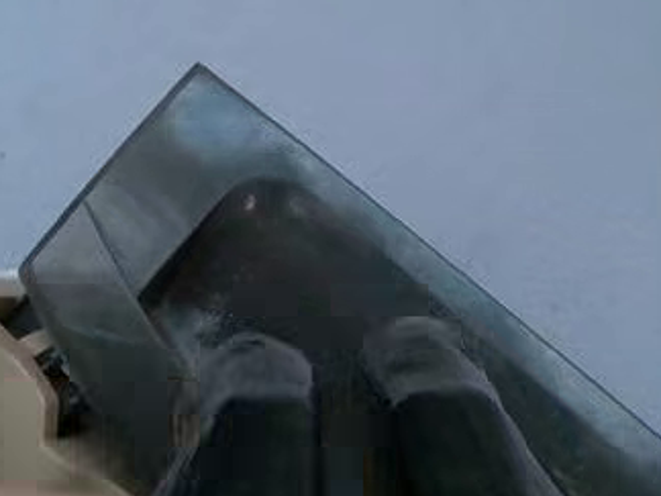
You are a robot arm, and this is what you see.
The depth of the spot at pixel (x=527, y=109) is 50.4 cm.
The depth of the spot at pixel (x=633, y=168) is 48.3 cm.
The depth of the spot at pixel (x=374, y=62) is 53.1 cm.
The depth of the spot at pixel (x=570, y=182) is 49.4 cm.
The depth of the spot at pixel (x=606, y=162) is 48.8 cm.
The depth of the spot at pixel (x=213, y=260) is 35.4 cm.
